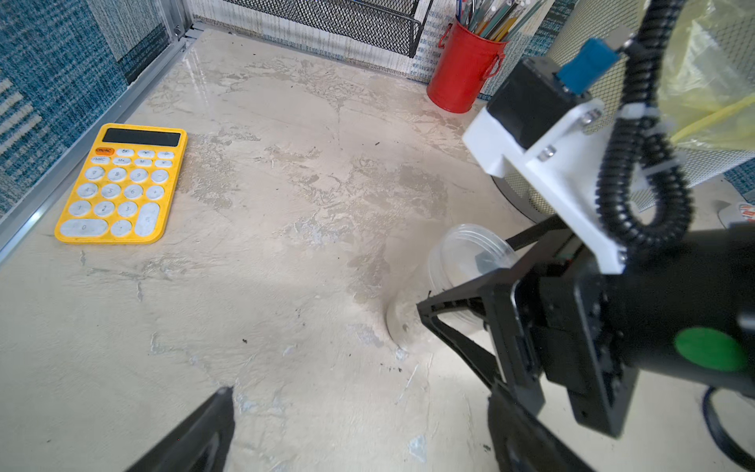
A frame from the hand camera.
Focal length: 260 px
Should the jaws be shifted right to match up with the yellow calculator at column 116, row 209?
no
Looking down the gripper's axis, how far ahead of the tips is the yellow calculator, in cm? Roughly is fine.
17 centimeters
